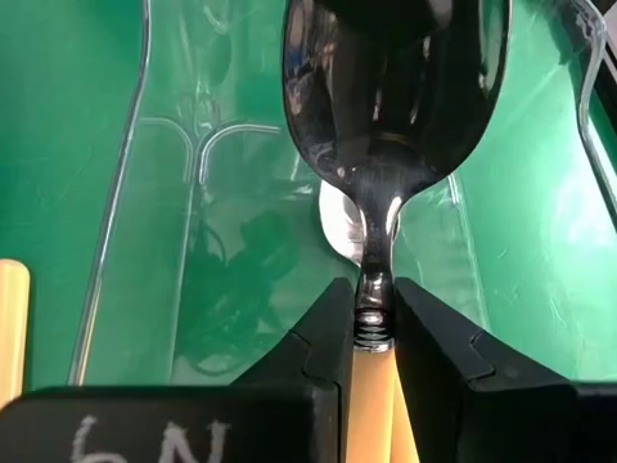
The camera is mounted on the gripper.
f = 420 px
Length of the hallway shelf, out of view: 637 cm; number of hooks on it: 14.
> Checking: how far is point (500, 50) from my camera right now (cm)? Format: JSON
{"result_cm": 8.7}
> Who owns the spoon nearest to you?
I can't tell from the photo.
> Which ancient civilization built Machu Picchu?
The Inca civilization built Machu Picchu in the 15th century.
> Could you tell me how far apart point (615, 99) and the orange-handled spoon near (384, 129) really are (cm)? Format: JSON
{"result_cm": 29.9}
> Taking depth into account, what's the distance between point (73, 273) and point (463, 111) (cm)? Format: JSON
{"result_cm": 17.0}
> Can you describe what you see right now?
My black gripper is holding a shiny metal spoon with a yellow-orange handle, above a clear plastic tray with another spoon in it, against a green background.
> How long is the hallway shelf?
637 cm
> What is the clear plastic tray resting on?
The clear plastic tray is resting on a green surface.
